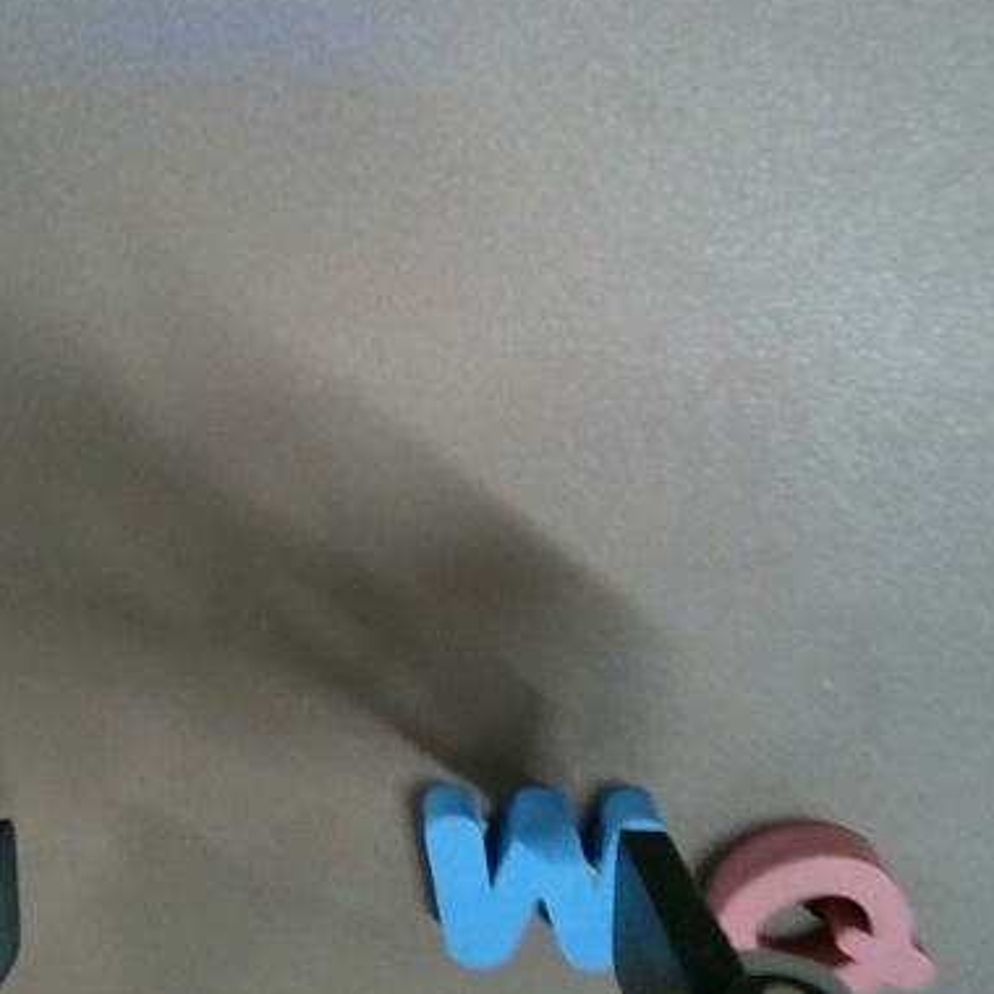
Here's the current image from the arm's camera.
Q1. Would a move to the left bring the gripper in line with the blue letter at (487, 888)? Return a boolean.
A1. False

